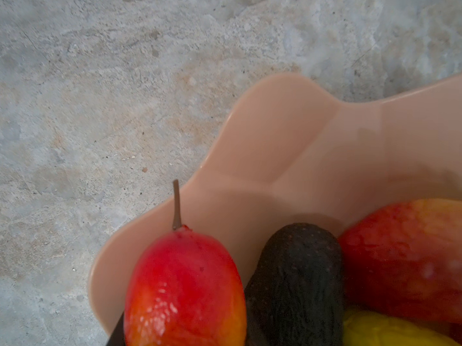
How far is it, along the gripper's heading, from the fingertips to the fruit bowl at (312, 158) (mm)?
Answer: 44 mm.
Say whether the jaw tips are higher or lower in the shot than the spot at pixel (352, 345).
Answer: Higher.
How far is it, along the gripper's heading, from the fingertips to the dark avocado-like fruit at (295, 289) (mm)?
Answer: 12 mm.
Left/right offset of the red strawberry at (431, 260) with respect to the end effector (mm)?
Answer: 107 mm to the right.
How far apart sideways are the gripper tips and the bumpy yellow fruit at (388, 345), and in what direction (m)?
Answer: 0.085 m to the right.
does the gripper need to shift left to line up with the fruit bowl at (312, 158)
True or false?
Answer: False.
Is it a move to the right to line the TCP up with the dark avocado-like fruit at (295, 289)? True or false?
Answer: True.
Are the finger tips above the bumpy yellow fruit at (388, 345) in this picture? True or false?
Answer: True.
